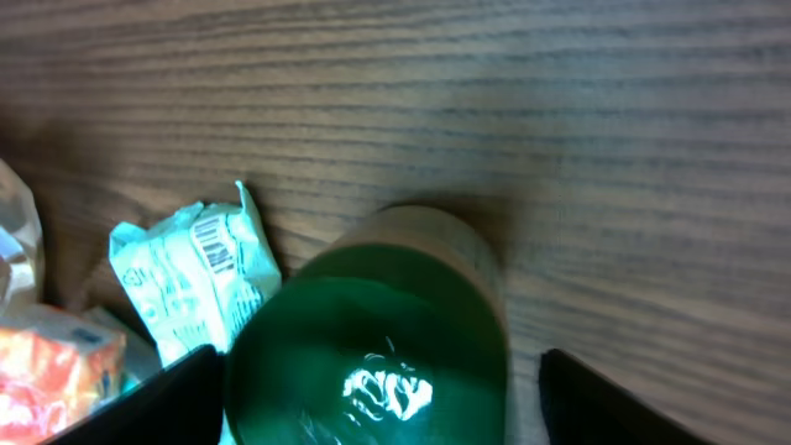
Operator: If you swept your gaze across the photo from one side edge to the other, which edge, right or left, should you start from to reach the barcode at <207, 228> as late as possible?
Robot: right
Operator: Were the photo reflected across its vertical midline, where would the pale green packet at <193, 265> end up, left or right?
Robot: right
